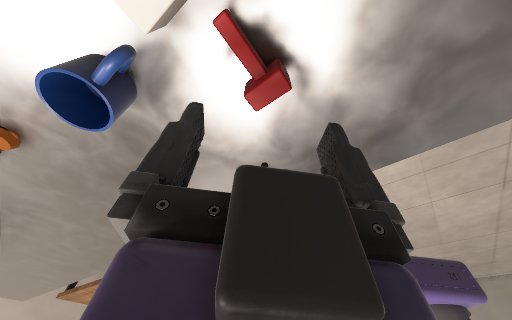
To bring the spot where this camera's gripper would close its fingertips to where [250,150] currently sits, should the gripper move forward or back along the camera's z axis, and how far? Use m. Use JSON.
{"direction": "forward", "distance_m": 0.115}

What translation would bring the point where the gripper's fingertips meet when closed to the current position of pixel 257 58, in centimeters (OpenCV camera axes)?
(-0.5, -6.2, 1.1)

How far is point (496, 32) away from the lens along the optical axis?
0.170 m

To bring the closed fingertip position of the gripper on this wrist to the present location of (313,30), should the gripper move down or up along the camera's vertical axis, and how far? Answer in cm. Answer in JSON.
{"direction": "up", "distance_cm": 9.0}

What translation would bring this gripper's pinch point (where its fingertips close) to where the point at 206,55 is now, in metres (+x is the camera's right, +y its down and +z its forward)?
(-0.055, -0.077, 0.035)

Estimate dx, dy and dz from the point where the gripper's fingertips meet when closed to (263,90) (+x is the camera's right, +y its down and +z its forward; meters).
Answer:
(0.000, -0.035, 0.015)

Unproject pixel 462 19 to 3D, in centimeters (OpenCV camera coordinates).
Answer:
(17.4, -11.9, 16.5)

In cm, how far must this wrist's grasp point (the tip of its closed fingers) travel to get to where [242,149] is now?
11.7

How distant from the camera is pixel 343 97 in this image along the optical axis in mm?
215

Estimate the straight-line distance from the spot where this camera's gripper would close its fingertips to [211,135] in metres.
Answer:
0.119

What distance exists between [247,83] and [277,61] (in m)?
0.034

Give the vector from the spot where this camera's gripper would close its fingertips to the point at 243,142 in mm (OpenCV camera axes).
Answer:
(-23, 2, 106)

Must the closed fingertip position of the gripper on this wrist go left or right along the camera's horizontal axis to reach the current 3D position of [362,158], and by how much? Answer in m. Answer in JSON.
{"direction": "right", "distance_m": 0.059}

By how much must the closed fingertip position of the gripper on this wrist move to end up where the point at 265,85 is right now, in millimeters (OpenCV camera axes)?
(1, -39, 12)

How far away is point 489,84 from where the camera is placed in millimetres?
199

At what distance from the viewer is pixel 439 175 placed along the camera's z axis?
1.575m

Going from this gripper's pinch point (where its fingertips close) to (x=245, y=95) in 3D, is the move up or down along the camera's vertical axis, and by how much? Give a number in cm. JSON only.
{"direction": "up", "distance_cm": 3.2}

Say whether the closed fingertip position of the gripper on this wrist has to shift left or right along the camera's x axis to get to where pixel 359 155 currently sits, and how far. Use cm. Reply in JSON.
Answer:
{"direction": "right", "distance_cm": 5.8}

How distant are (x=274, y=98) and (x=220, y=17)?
0.242 feet
